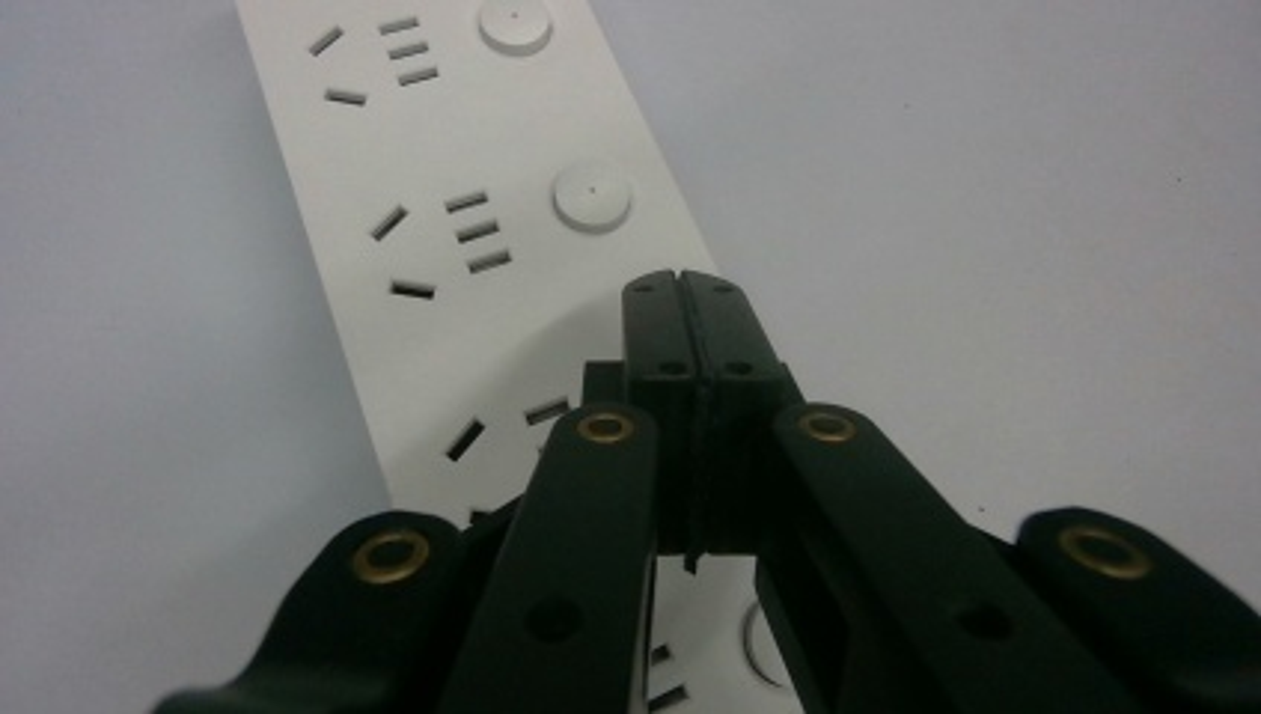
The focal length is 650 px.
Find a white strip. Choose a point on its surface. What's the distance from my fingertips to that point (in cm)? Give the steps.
Where the fingertips would meet: at (659, 329), depth ≈ 10.8 cm
White strip: at (450, 224), depth ≈ 12.0 cm
Ahead = object depth - fingertip depth = 12.0 - 10.8 = 1.2 cm
Right of the fingertips ≈ -3.8 cm
Down from the fingertips ≈ -2.0 cm
Total distance = √(ahead² + right² + down²) = √(1.2² + (-3.8)² + (-2.0)²) = 4.5 cm
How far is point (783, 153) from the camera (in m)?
0.169
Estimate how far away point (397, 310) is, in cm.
11.4
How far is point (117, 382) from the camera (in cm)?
13.3
